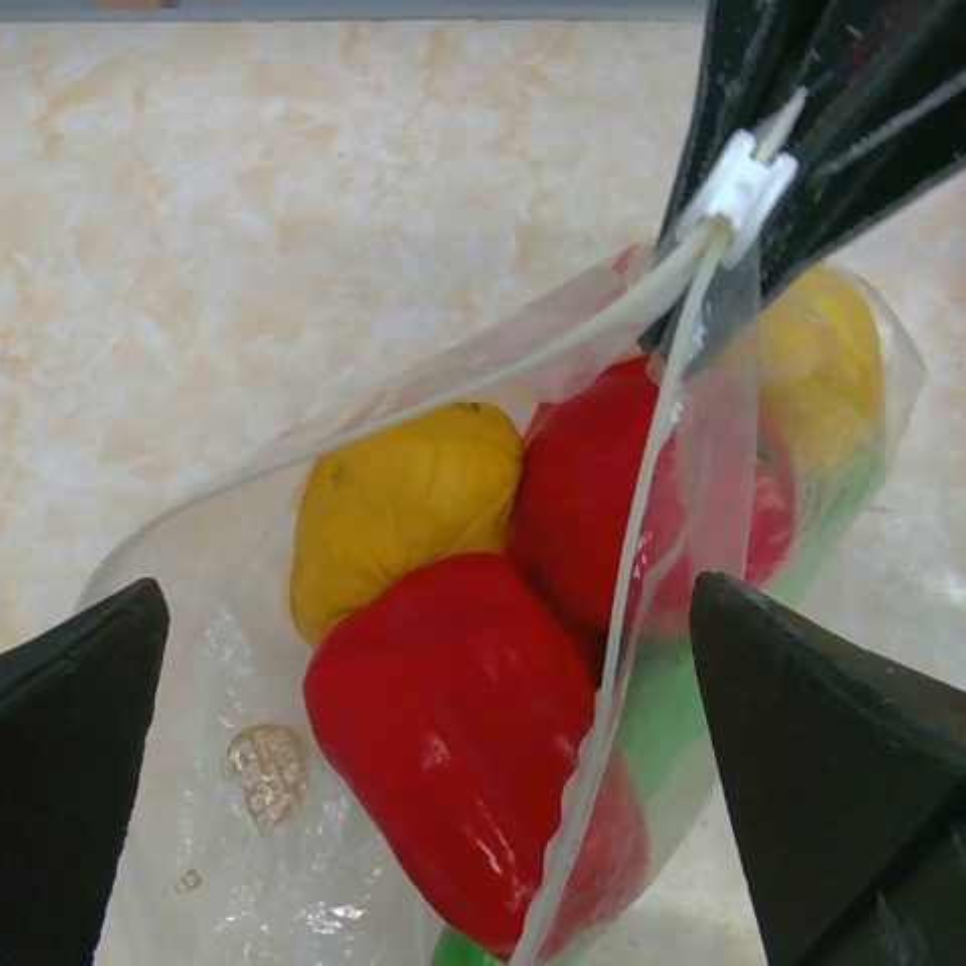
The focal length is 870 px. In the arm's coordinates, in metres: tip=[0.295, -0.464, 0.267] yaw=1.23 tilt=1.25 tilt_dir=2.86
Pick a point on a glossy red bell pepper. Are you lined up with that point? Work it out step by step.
Glossy red bell pepper: at (451, 695)
Spot straight below the gripper: (471, 658)
Gap right in the image ~ -0.006 m
Gap up in the image ~ -0.008 m
Image right, in the arm's axes = (cos(yaw), sin(yaw)) = (cos(1.23), sin(1.23)) = (0.334, 0.942)
Image up, in the arm's axes = (-sin(yaw), cos(yaw)) = (-0.942, 0.334)
Move = gap right * image right + gap up * image up = -0.006 * (0.334, 0.942) + (-0.008) * (-0.942, 0.334) = (0.006, -0.008) m
New position = tip + move = (0.295, -0.464) + (0.006, -0.008) = (0.301, -0.472) m
Length of the move = sqrt(0.006**2 + (-0.008)**2) = 0.010 m
Lined up (within 0.02 m)? 0.010 < 0.02, so yes
